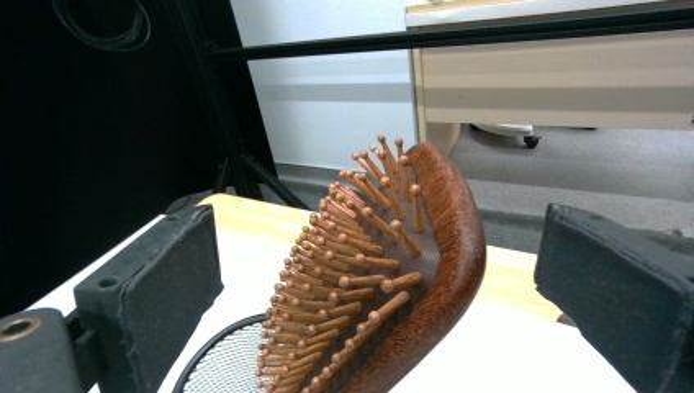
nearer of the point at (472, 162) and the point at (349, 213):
The point at (349, 213)
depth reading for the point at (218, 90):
1.35 meters
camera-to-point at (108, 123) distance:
1.22 meters
